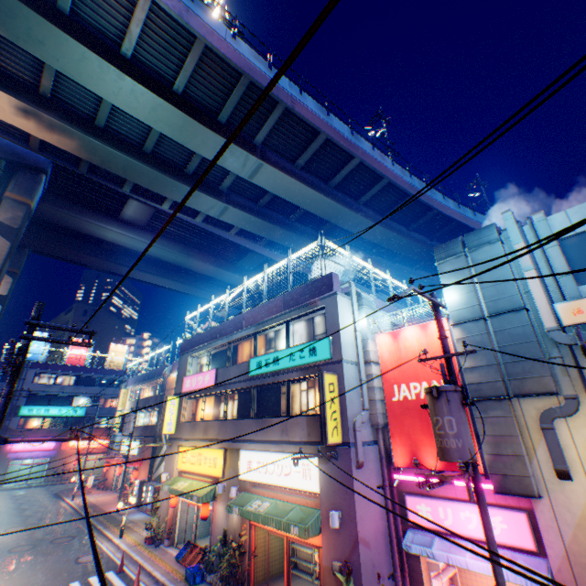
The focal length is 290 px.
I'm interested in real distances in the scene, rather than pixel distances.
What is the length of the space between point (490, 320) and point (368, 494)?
736 centimetres

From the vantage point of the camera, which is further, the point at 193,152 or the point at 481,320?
the point at 193,152

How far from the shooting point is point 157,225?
101 feet

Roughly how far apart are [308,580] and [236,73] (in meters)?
26.1

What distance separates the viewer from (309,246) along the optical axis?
50.0ft

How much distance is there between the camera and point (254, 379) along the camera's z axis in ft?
51.4

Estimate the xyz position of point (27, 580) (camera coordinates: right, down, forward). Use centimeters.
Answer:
(-1288, 1395, 1424)

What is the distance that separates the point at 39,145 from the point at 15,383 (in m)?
20.3

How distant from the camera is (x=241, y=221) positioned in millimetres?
26078

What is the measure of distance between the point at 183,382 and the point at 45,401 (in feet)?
120

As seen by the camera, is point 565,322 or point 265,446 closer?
point 565,322

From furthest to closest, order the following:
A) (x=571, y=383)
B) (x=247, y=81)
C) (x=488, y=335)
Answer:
1. (x=247, y=81)
2. (x=488, y=335)
3. (x=571, y=383)

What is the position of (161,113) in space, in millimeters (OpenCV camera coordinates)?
(-7623, -10439, 17000)

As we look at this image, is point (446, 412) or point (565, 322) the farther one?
point (565, 322)

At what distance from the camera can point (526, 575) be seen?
2.79m

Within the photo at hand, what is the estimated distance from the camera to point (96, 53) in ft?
47.1

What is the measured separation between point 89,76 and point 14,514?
115 feet

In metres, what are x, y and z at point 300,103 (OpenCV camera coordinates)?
(0.51, -12.51, 19.30)

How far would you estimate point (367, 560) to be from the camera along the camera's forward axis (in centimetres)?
940

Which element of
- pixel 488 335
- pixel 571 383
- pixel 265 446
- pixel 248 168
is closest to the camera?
pixel 571 383

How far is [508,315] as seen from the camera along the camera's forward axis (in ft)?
30.3

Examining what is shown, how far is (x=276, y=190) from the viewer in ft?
74.8

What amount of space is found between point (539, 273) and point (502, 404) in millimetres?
4220
